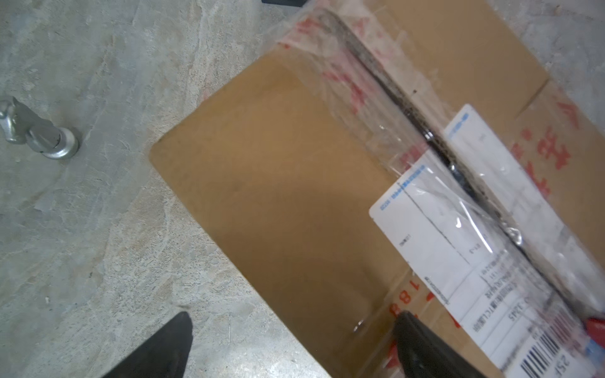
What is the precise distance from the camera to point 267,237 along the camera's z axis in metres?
0.095

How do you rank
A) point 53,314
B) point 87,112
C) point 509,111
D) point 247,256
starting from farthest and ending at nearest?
point 87,112 > point 53,314 > point 509,111 > point 247,256

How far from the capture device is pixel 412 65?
11.2 cm

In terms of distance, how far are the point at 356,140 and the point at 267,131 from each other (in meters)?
0.045

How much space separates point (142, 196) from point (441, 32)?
25.8cm

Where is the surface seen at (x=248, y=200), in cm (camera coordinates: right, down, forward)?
(-2.0, -0.1, 9.8)

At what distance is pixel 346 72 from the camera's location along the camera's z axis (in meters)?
0.110

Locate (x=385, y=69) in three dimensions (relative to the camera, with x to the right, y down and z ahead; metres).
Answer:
(0.050, -0.065, 0.111)

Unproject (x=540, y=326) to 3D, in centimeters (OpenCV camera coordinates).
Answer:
(12.1, 5.6, 10.2)

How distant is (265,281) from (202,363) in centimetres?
16.3

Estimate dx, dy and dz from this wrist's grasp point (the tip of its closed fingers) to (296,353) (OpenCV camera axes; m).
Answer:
(0.006, 0.087, 0.111)

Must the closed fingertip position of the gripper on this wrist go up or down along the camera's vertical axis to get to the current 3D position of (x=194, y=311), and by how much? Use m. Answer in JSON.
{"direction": "down", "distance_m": 0.044}

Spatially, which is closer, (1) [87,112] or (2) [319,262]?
(2) [319,262]

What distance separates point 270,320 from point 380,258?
15.0 cm

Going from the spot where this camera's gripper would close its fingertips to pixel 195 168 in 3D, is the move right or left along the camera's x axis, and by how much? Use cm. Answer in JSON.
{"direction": "left", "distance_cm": 4.4}

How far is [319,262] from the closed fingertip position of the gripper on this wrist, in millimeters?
28

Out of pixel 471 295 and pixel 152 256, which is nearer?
pixel 471 295

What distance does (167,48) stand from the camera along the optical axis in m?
0.229

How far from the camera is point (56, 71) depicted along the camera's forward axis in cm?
20.9

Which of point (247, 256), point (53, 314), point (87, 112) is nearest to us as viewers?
point (247, 256)

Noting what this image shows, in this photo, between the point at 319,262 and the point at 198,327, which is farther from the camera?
the point at 198,327

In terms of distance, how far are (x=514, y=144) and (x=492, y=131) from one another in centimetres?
1.4

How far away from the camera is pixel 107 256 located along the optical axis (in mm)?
193

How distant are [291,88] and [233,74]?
0.537 ft

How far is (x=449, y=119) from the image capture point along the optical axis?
11.1cm

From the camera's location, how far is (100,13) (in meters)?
0.224

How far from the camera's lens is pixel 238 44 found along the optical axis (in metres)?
0.242
